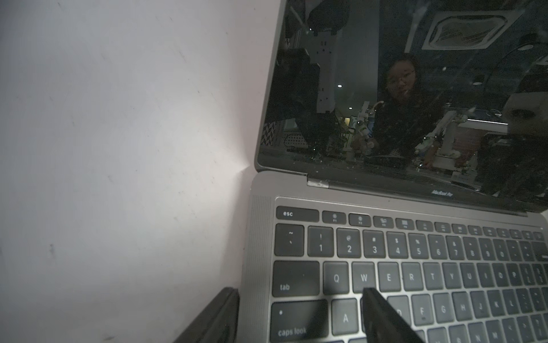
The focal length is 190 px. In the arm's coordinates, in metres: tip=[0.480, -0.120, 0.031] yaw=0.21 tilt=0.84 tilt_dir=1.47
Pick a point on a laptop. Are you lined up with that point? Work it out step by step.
Laptop: at (398, 199)
Where the gripper would land if lowered vertically: (280, 285)
Error right in the picture ≈ 0.090 m
Error up in the picture ≈ 0.047 m
Picture right, in the arm's axes = (cos(yaw), sin(yaw)) = (cos(0.21), sin(0.21)) = (0.978, 0.208)
Picture up, in the arm's axes = (-sin(yaw), cos(yaw)) = (-0.208, 0.978)
Move = error right × picture right + error up × picture up = 0.090 × (0.978, 0.208) + 0.047 × (-0.208, 0.978) = (0.078, 0.065) m
Goal = tip + move = (0.480, -0.120) + (0.078, 0.065) = (0.558, -0.055) m
Distance to move = √(0.078² + 0.065²) = 0.102 m
Lined up (within 0.02 m)? 0.102 ≥ 0.02, so no
